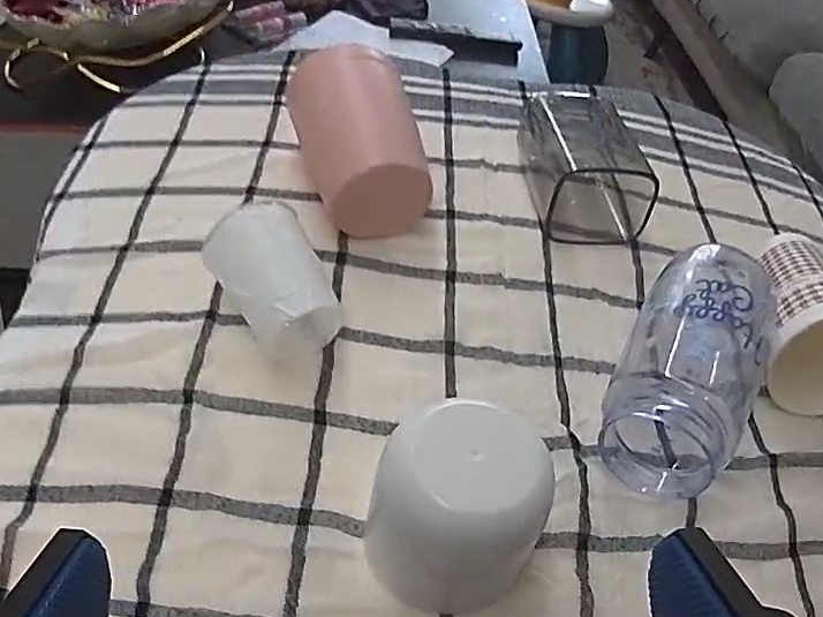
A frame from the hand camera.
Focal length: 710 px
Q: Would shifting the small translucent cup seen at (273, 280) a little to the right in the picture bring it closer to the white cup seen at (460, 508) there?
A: yes
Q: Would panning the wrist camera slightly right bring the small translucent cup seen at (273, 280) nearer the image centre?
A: no
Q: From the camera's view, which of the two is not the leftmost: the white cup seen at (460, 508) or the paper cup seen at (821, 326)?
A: the paper cup
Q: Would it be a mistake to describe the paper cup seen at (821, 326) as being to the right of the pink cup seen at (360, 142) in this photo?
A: no
